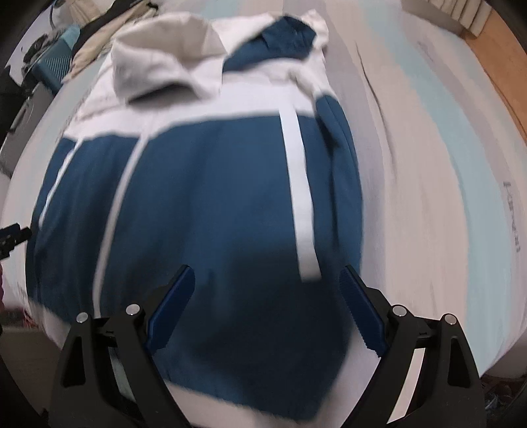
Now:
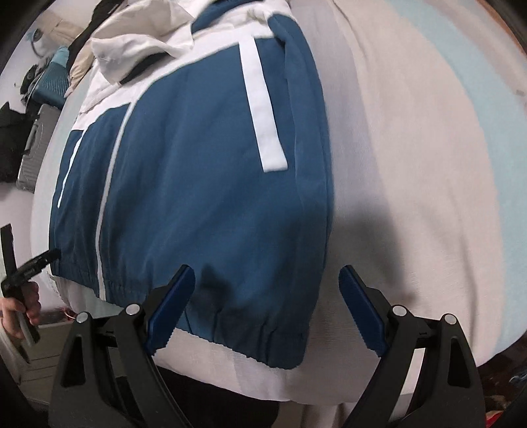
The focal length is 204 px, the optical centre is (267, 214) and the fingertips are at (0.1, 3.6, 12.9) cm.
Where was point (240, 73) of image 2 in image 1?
[282, 149]
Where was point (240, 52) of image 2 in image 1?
[282, 127]
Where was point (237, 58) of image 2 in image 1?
[278, 130]
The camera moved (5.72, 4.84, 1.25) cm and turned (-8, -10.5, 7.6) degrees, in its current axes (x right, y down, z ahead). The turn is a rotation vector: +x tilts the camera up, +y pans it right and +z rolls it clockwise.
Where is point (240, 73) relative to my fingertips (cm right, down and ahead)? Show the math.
Match in image 1: (282, 149)
Lens distortion: too large to triangulate
Depth by eye ≈ 14.2 cm
Right of the camera ≈ -2.3 cm
Down from the camera ≈ -12.1 cm
From the fingertips = (right, down, depth) - fingertips = (-2.3, -12.1, 14.2) - (0.1, 3.6, 12.9) = (-2.4, -15.7, 1.3) cm
Between the fingers? no
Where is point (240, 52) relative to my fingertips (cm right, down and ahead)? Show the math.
Match in image 1: (282, 127)
Lens distortion: too large to triangulate
Depth by eye ≈ 14.6 cm
Right of the camera ≈ -2.5 cm
Down from the camera ≈ -15.3 cm
From the fingertips = (right, down, depth) - fingertips = (-2.5, -15.3, 14.6) - (0.1, 3.6, 12.9) = (-2.6, -18.9, 1.7) cm
Between the fingers? no
